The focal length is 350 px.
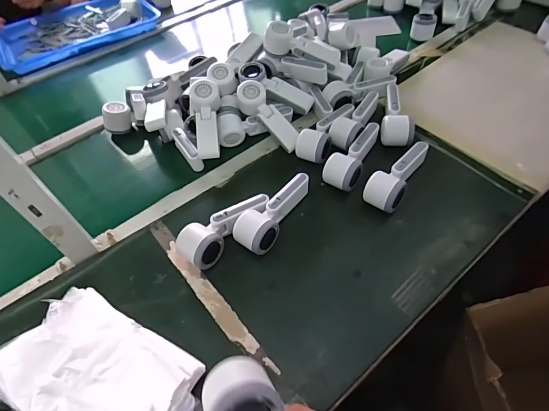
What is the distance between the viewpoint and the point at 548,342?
98.7cm

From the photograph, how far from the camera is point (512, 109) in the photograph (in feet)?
2.391

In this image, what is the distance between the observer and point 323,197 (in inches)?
25.20

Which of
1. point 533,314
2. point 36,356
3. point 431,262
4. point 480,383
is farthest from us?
point 533,314

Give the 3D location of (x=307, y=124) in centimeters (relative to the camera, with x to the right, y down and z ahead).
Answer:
(7.1, -17.3, 75.5)

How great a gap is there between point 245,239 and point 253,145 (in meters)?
0.268

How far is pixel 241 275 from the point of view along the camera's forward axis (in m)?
0.555

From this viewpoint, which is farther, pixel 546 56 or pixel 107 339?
pixel 546 56

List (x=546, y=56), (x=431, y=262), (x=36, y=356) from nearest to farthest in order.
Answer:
1. (x=36, y=356)
2. (x=431, y=262)
3. (x=546, y=56)

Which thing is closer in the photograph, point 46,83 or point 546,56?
point 546,56

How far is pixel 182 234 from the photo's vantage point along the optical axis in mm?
542

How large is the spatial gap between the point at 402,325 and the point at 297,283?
0.520 ft

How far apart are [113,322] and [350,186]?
0.419m

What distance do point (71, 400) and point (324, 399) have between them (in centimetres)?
29.3

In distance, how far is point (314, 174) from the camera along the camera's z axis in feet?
2.156

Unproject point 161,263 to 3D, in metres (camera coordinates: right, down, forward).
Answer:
(-0.182, 0.093, 0.573)

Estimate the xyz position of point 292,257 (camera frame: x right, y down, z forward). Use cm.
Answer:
(2.9, 8.5, 57.1)

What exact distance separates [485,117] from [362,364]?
0.631 m

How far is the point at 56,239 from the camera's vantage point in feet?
1.706

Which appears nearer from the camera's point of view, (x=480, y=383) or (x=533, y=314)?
(x=480, y=383)

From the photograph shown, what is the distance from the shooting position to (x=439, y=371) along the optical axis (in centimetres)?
116.8

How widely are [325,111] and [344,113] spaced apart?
38 millimetres

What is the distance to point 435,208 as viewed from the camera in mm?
602
